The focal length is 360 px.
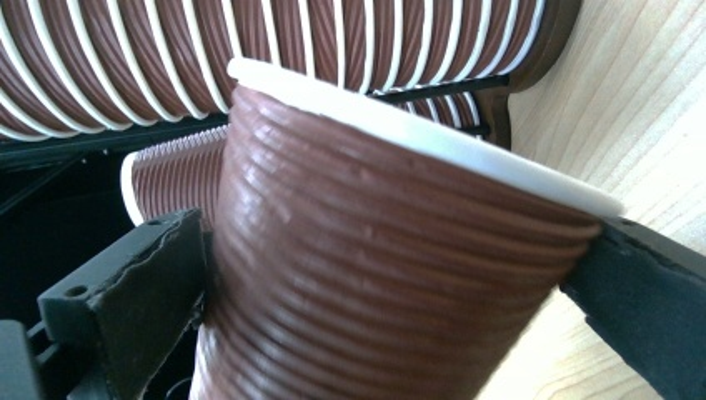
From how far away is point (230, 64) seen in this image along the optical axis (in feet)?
0.519

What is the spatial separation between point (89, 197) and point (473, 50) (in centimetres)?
171.1

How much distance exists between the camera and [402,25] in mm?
164

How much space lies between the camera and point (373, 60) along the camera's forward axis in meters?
0.173

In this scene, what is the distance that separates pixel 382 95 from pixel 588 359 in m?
0.187

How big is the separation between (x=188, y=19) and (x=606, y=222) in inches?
6.35

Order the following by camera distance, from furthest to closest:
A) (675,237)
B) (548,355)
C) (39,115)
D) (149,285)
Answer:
(548,355) > (39,115) > (675,237) > (149,285)

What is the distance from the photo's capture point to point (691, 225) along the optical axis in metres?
0.132

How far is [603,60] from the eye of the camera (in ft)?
0.515

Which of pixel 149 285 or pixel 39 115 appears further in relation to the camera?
pixel 39 115

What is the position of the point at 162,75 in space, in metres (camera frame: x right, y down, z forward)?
(-0.083, -0.054, 0.158)

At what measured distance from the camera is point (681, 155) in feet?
0.431

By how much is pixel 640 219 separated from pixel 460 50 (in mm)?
110

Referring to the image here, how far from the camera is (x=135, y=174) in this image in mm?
232

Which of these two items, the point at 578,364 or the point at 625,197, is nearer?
the point at 625,197

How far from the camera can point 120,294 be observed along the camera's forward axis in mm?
59

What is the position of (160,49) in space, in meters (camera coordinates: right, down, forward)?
(-0.080, -0.063, 0.150)
